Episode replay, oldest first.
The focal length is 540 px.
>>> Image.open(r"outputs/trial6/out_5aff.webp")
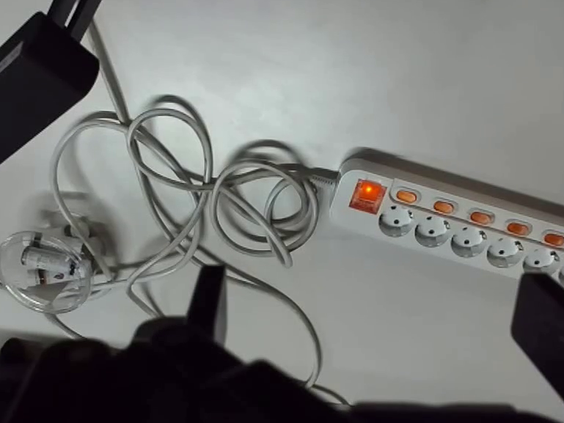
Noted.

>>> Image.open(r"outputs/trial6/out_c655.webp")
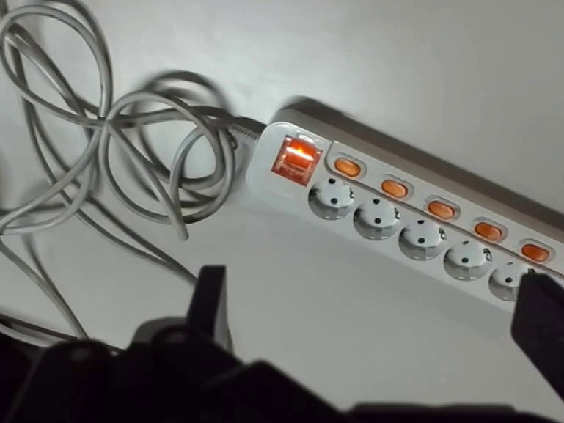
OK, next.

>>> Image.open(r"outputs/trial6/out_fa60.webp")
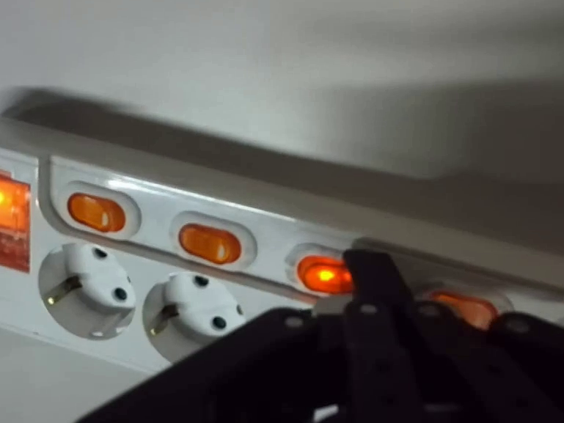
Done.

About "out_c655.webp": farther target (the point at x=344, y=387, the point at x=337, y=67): The point at x=344, y=387.
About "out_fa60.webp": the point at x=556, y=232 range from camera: 7.5 inches.
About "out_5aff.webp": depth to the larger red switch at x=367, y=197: 23.2 inches.
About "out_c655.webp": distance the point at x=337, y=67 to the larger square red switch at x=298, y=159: 3.2 inches.
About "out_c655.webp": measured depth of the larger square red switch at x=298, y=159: 17.4 inches.
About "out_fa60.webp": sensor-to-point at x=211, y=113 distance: 8.0 inches.
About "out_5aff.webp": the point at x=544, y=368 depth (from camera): 5.7 inches.
